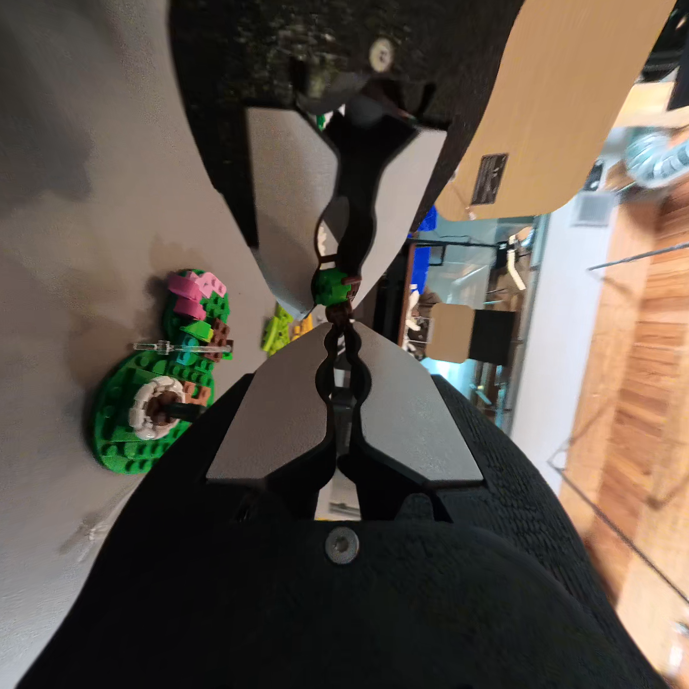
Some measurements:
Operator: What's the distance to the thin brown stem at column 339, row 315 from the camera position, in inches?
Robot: 5.1 in
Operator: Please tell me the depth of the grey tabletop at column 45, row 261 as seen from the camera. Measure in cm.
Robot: 9.9 cm
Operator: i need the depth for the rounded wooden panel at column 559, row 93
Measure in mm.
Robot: 369 mm
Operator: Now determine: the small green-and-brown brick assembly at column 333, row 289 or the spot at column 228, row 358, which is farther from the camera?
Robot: The spot at column 228, row 358
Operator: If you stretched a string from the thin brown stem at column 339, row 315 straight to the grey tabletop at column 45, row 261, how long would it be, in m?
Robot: 0.106 m
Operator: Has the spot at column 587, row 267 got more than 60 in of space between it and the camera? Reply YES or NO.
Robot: YES
